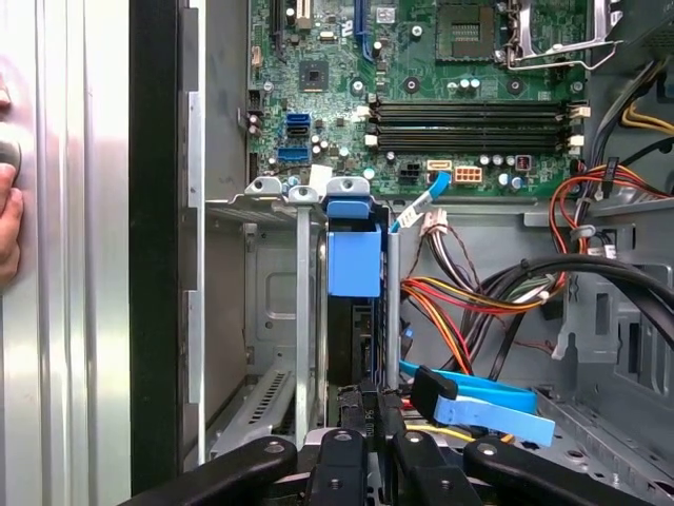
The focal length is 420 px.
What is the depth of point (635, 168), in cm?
31.3
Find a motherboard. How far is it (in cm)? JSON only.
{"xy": [390, 92], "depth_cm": 30.9}
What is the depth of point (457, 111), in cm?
30.3
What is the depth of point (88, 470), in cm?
34.4
